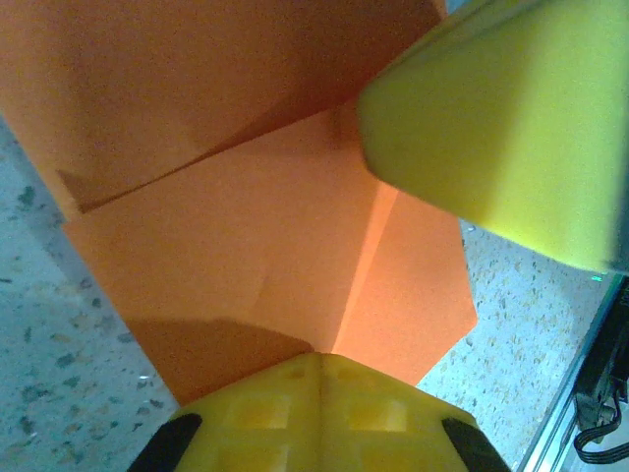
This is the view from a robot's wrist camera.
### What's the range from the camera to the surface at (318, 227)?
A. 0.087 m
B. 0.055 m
A. 0.087 m

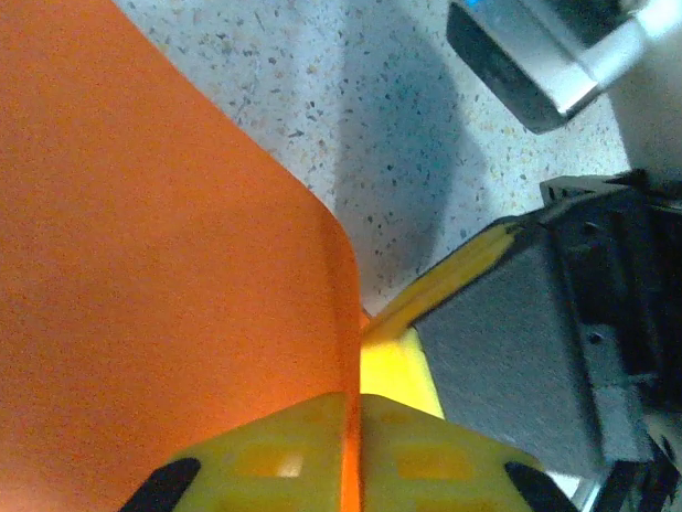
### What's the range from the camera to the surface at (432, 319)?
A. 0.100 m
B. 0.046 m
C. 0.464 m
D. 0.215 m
A. 0.100 m

